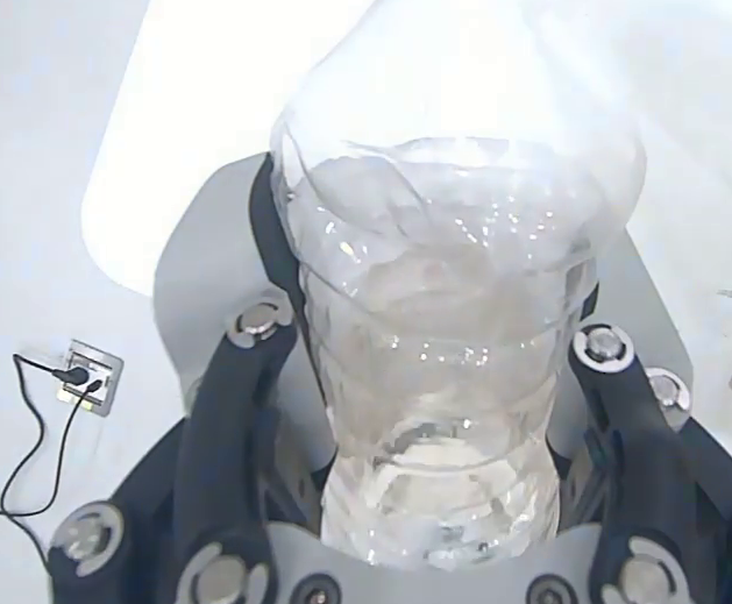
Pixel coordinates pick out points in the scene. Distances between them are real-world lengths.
The point at (101, 430) and the point at (227, 419): distance? -> 1.170 m
Depth of the point at (653, 105) minus depth of the point at (604, 434)? -> 0.234 m
camera distance: the point at (227, 419) less than the point at (101, 430)? (Y/N) -> Y
How far apart are the point at (11, 72) and the point at (604, 434) in real space, point to point? -> 1.292 m
What's the range from the camera to the point at (144, 514)? -> 0.090 m
Give me the range from the camera to the point at (28, 363). -> 1.140 m
The point at (11, 72) is how far from the camera? -> 1.061 m
